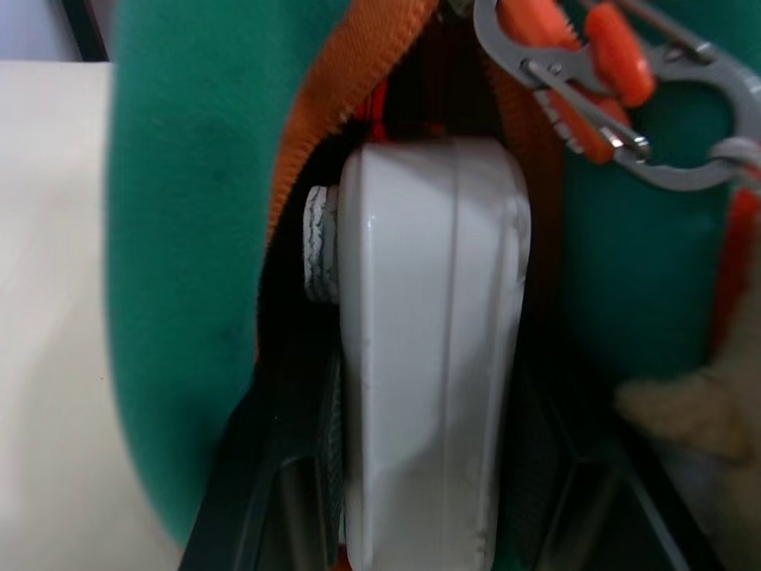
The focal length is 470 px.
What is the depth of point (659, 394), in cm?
6.2
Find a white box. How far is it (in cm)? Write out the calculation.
Location: (434, 358)
Endpoints: (344, 355), (513, 355)
Size in the image = 513 - 344 = 169 px
Real size: about 2.5 cm
Distance from the camera = focal length * real size / size in the image = 470 * 2.5 / 169 = 7.0 cm
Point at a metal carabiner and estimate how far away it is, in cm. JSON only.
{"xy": [571, 96], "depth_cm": 6.1}
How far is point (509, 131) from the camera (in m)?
0.067
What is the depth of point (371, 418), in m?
0.070
